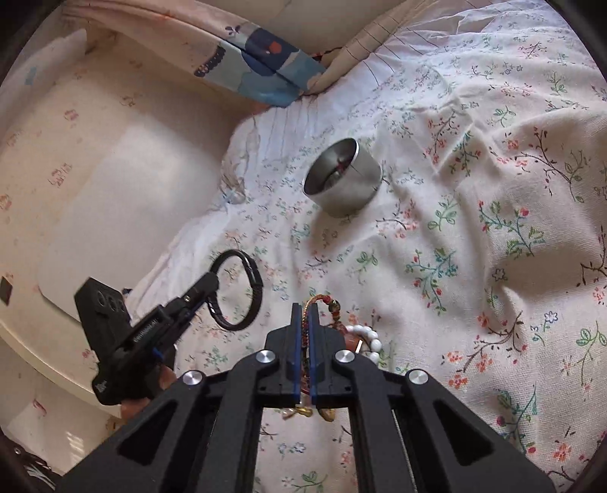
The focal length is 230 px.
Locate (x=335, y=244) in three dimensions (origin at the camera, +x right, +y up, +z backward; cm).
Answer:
(3.6, 1.2, -27.5)

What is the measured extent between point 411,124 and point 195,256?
0.523m

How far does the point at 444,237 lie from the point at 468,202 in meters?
0.034

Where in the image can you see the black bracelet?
(250, 288)

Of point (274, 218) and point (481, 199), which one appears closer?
point (481, 199)

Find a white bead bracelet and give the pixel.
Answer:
(366, 338)

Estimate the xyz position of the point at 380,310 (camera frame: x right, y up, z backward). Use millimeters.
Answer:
(59, -43, -173)

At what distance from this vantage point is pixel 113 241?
2.150 feet

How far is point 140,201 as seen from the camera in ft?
2.453

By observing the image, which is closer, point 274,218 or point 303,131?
point 274,218

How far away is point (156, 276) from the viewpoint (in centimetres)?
59.1

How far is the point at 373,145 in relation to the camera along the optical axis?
29.7cm

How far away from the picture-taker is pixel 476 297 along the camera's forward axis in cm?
11.9

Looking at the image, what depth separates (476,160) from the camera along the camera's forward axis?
13.1 cm

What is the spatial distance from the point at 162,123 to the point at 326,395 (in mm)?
1242

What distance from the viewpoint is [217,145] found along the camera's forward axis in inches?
39.33

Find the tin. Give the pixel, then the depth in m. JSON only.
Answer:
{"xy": [343, 178], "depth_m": 0.244}

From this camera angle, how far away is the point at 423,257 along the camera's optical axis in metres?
0.169

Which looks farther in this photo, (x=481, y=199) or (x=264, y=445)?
(x=264, y=445)

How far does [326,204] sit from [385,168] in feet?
0.293
